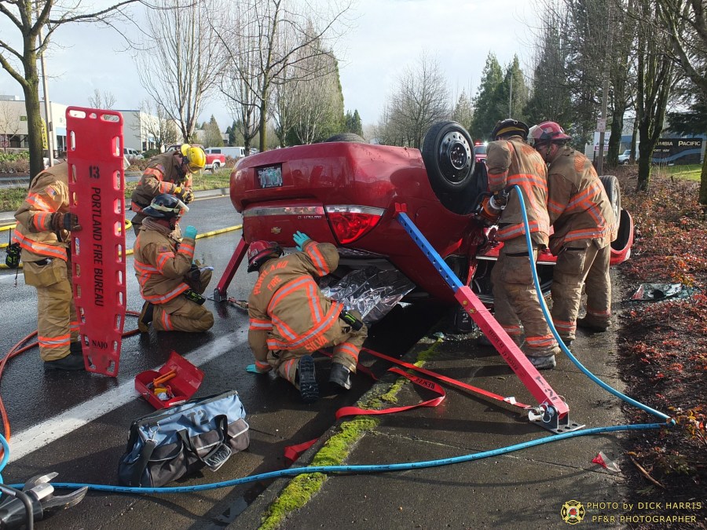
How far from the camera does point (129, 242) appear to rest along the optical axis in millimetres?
8797

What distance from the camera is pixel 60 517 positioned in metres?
2.16

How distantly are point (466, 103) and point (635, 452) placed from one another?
185 feet

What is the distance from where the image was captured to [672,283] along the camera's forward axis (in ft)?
17.4

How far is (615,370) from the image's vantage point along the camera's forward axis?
3494mm

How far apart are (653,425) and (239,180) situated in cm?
316

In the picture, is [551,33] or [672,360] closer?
[672,360]

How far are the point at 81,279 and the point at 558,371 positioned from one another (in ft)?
11.3

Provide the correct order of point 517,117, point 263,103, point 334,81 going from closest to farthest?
point 263,103
point 334,81
point 517,117

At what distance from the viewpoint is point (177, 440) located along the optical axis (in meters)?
2.40

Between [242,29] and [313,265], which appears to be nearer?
[313,265]

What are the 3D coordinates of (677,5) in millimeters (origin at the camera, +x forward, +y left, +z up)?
(7980, -5162, 4142)

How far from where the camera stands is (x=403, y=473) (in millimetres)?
2305

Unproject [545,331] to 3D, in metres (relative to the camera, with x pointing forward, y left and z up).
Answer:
(3.57, -1.37, -0.48)

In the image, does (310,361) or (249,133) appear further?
(249,133)

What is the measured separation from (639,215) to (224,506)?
389 inches

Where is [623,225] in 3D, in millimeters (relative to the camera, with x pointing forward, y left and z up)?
(5164, -2781, 405)

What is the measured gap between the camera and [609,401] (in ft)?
9.82

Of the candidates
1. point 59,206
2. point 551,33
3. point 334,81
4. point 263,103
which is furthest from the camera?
point 334,81

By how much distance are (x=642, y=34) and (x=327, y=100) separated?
20953 millimetres

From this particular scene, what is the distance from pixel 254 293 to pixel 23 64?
446 inches

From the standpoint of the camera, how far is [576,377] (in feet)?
11.2

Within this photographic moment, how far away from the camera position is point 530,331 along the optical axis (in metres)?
3.62
